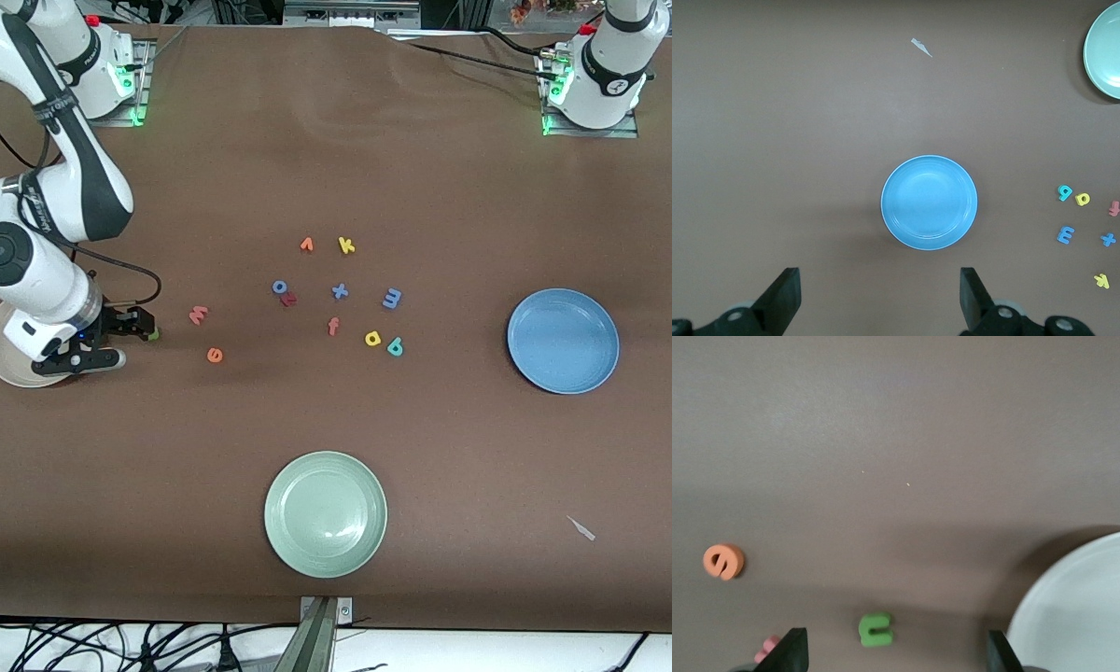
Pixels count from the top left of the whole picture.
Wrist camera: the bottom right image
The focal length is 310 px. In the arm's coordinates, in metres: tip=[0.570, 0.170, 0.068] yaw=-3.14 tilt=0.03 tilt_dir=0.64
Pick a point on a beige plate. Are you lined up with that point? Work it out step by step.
Beige plate: pixel (1107, 612)
Going straight down, the gripper lands at: (907, 593)
Error right in the picture ≈ 0.151 m
Error up in the picture ≈ -0.014 m
Picture right, in the arm's axes = (cos(yaw), sin(yaw)) = (cos(-3.14), sin(-3.14)) = (-1.000, -0.002)
Picture up, in the arm's axes = (-sin(yaw), cos(yaw)) = (0.002, -1.000)
Move = error right × picture right + error up × picture up = 0.151 × (-1.000, -0.002) + (-0.014) × (0.002, -1.000) = (-0.151, 0.014) m
Target = tip + move = (0.570, 0.170) + (-0.151, 0.014) = (0.419, 0.184) m
Length of the move = √((-0.151)² + 0.014²) = 0.152 m
Lined up (within 0.02 m)? 0.152 ≥ 0.02, so no
